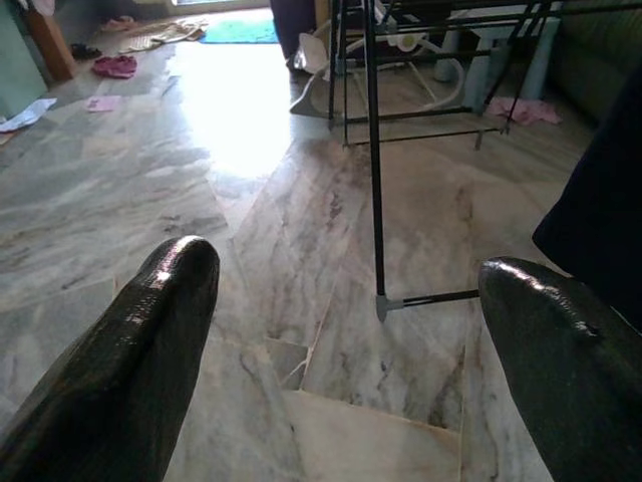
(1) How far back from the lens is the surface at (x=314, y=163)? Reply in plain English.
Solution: Its depth is about 126.1 centimetres.
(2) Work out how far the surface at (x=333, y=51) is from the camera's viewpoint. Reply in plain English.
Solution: The camera is 116.1 centimetres from the surface at (x=333, y=51).
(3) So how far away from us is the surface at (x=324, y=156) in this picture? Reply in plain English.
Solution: Its depth is about 128.4 centimetres.
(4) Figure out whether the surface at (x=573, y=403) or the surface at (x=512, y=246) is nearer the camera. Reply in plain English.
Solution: That's the surface at (x=573, y=403).
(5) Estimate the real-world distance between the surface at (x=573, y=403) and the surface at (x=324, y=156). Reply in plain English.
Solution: Somewhere around 125.4 centimetres.
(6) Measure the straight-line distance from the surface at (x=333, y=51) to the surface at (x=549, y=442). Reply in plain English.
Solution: Approximately 123.3 centimetres.
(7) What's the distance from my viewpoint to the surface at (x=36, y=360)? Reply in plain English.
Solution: 82.9 centimetres or so.
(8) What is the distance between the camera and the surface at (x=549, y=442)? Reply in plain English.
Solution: 7.5 centimetres, roughly.
